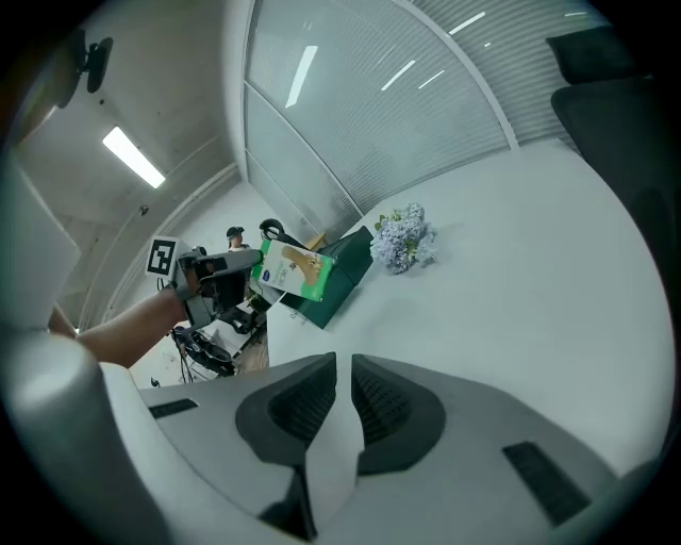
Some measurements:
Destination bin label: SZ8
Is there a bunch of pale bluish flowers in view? Yes, there is a bunch of pale bluish flowers in view.
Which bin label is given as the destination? The destination bin label is SZ8.
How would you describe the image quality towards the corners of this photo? Dark and distorted, fisheye-like
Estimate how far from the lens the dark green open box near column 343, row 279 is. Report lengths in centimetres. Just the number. 36
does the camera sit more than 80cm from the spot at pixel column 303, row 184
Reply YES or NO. YES
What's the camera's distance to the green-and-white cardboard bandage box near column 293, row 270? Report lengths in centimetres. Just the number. 25
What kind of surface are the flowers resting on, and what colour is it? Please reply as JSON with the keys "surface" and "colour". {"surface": "table", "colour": "white"}
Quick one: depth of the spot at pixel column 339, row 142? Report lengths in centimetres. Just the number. 93
